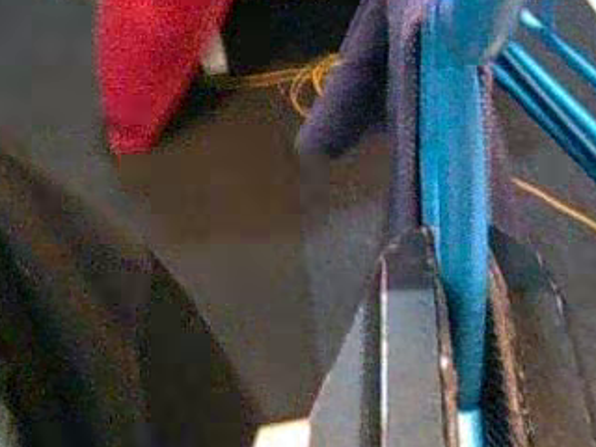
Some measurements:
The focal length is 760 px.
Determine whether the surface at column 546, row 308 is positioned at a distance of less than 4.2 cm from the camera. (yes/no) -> no
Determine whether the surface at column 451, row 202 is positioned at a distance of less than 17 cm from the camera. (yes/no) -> yes
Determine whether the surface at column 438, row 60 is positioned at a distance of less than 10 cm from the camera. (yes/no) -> yes
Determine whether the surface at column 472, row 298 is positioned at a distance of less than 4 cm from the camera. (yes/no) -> no
